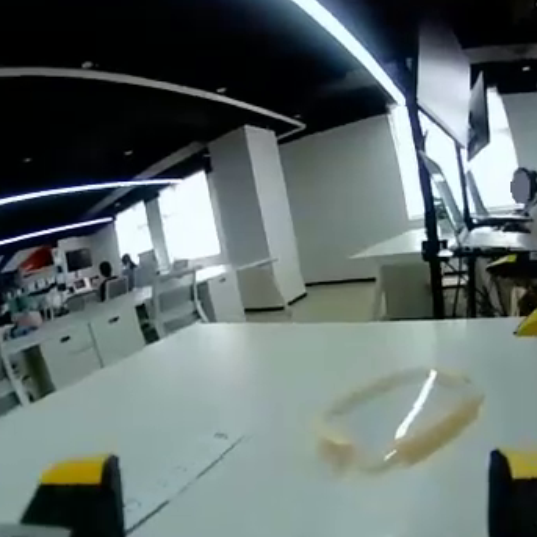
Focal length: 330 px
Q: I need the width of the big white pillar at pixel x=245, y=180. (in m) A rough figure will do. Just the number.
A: 1.1
